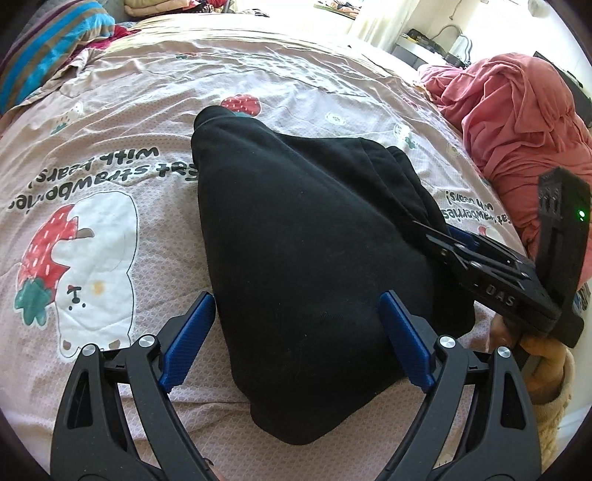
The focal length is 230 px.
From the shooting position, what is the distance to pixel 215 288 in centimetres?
12.6

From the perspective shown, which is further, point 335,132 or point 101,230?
point 335,132

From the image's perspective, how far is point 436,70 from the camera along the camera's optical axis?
69.9cm

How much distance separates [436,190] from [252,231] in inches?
11.84

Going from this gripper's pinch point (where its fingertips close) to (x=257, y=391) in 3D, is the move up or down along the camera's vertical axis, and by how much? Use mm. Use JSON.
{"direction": "down", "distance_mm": 47}

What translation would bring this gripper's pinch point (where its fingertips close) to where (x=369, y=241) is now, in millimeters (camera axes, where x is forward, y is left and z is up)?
(14, -49, 31)

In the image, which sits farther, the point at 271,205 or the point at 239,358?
the point at 271,205

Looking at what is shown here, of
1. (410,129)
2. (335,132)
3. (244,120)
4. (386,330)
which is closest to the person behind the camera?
(386,330)

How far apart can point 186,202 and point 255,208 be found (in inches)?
3.37

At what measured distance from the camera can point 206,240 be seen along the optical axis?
137 millimetres

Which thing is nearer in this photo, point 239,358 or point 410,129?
point 239,358

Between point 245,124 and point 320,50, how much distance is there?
0.711 meters

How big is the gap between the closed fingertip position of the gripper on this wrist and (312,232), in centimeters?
3.8

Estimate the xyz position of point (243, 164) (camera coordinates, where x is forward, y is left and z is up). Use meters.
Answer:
(0.147, 0.036, 0.049)

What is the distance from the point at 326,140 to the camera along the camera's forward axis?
0.660 feet

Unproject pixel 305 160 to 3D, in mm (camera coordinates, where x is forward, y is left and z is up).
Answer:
(175, -7, 60)

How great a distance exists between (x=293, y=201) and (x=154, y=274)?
0.371ft

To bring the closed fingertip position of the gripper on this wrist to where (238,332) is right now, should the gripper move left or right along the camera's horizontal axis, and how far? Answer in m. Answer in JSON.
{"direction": "left", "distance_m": 0.030}

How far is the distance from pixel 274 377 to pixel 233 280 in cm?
5.6

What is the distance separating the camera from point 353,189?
17.7cm

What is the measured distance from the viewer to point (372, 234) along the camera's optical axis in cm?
14.9

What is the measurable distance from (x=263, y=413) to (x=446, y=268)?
162mm

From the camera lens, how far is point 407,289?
5.27 inches

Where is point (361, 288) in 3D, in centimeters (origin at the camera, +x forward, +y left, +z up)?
(12.4, -3.8, -3.0)

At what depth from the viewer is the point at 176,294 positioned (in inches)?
5.50

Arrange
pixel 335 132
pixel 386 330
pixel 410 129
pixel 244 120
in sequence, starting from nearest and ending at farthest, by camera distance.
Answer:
pixel 386 330
pixel 244 120
pixel 335 132
pixel 410 129

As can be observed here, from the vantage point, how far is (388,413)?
12.2 cm
